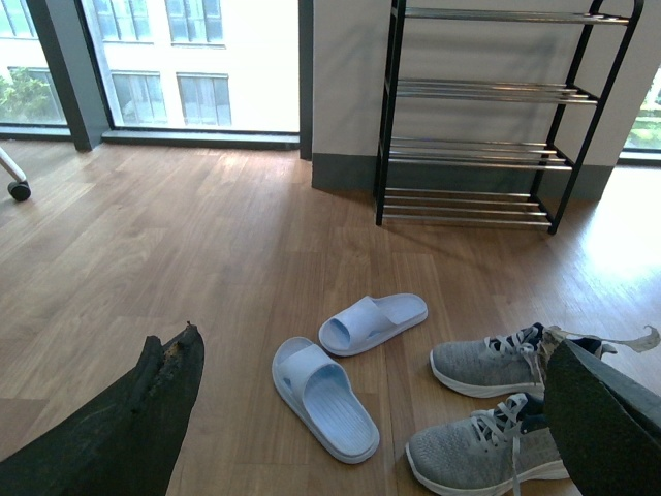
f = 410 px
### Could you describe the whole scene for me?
Some footwear, a pale pair of slip-ons and a grey laced pair, is lying on a wood-look floor. Behind it stands an empty rack with a black frame and metal bars, placed against a wall between large windows. Dark gripper parts reach in from the lower left and right edges.

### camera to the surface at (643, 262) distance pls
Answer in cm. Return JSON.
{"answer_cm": 102.3}

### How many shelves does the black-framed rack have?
The rack has four shelves.

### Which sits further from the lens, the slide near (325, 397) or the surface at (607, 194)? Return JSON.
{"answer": "surface at (607, 194)"}

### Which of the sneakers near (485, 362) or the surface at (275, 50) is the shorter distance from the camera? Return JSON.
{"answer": "sneakers near (485, 362)"}

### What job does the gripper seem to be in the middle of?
It seems to be tidying up footwear, probably to put it on the rack.

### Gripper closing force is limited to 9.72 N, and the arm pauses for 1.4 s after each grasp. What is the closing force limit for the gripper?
9.72 N

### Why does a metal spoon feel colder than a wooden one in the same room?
Metal conducts heat away from your hand faster than wood does.

